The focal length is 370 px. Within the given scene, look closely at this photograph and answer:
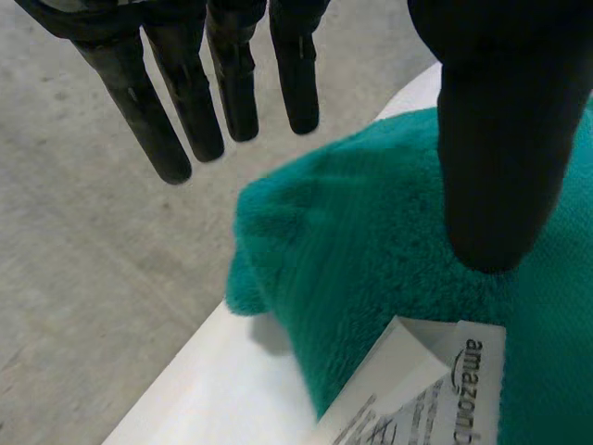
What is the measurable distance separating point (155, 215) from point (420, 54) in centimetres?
72.3

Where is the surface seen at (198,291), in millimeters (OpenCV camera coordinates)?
(-141, 95, 520)

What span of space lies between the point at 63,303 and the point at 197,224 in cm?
19.6

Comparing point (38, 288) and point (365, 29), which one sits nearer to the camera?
point (38, 288)

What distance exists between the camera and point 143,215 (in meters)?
0.506

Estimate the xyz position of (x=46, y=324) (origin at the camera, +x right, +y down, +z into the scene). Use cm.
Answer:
(-30.0, 11.8, 43.2)

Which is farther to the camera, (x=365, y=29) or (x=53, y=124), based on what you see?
(x=365, y=29)

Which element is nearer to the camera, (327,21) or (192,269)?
(192,269)

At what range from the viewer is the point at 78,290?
17.83 inches

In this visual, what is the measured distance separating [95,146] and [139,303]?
0.730ft

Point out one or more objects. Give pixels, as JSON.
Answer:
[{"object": "label", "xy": [435, 380]}]

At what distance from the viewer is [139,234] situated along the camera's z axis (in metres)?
0.500

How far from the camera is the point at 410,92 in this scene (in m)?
0.694

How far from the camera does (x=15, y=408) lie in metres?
0.404

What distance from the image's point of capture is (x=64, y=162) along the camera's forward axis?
47.4 centimetres

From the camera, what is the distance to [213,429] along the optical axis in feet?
0.823

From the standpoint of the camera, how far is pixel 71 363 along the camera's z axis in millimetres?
435

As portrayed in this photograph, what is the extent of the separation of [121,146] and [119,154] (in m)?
0.012
